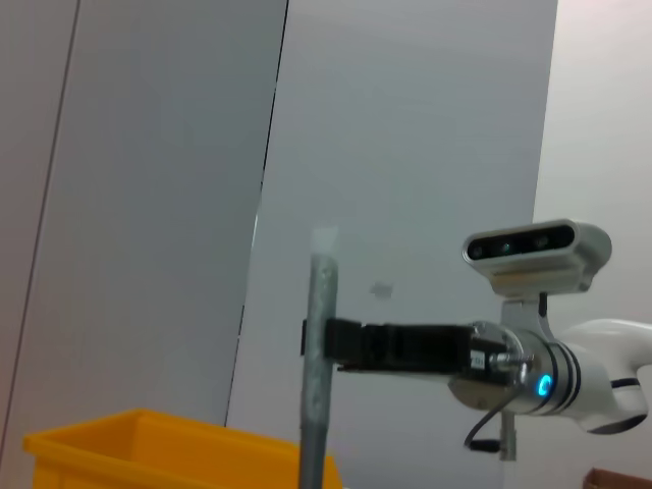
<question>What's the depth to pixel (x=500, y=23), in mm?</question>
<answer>921</answer>
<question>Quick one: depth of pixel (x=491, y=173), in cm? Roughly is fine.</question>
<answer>90</answer>
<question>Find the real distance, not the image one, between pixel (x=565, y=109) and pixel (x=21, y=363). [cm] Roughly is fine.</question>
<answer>164</answer>
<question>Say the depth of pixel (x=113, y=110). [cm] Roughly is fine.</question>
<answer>62</answer>
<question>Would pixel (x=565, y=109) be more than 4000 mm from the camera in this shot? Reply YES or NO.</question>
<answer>NO</answer>
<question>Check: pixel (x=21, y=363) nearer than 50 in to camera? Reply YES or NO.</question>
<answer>YES</answer>
